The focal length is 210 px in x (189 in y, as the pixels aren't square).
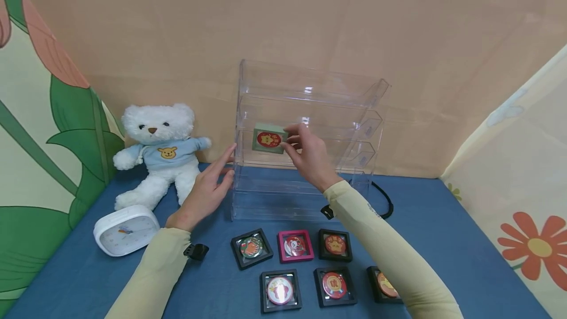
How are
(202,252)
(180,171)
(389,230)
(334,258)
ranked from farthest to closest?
(180,171) → (334,258) → (202,252) → (389,230)

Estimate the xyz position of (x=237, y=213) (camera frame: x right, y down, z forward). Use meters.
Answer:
(-0.123, 0.150, 0.522)

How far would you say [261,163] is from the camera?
24.85 inches

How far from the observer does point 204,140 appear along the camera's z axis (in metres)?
0.555

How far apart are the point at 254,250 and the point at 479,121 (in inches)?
27.95

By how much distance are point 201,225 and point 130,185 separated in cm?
24.0

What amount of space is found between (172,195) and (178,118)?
0.211m

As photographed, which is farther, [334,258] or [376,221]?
[334,258]

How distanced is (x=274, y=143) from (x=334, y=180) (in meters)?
0.153

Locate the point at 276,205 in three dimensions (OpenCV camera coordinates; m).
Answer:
(-0.027, 0.137, 0.559)

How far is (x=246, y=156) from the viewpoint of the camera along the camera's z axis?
0.625 meters

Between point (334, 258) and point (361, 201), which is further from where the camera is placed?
point (334, 258)

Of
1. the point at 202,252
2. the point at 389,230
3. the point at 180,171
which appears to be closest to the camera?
the point at 389,230

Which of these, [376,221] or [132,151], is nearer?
[376,221]

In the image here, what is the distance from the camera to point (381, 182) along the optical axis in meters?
0.702

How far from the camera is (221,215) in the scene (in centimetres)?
51.1

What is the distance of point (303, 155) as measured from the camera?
393 mm

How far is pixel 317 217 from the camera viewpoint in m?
0.541

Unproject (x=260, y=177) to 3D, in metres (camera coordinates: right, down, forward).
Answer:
(-0.077, 0.059, 0.611)

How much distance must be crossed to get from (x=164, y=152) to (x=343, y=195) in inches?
16.56

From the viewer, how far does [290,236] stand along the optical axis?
0.482 meters

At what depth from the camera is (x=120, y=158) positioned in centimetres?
48.1

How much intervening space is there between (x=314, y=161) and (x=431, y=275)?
0.859ft
